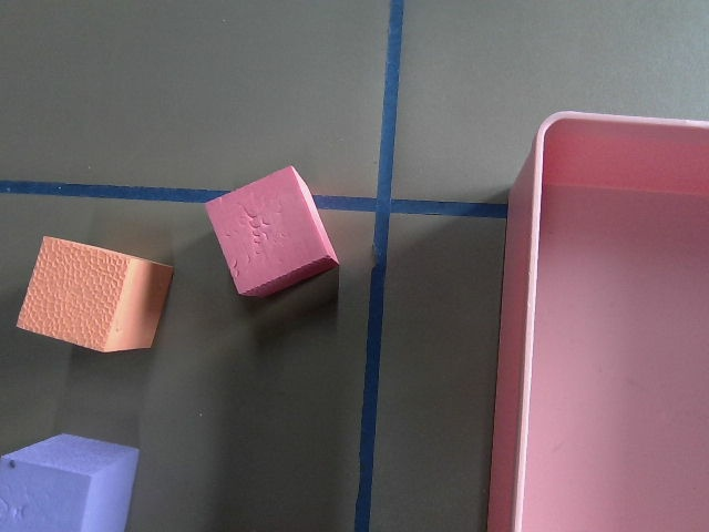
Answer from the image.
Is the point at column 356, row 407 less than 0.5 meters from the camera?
Yes
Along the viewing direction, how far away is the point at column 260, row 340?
That's 0.364 meters.
